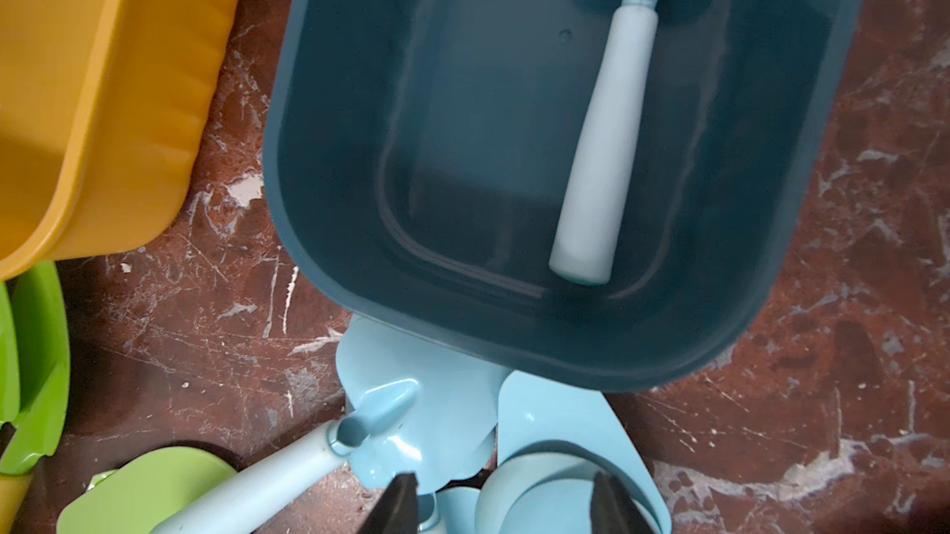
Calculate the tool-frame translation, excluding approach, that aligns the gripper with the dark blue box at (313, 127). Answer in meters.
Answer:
Left: 0.070 m; up: 0.054 m.
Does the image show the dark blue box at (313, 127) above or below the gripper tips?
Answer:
Above.
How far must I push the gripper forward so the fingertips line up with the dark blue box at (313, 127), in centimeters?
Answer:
9.4 cm.
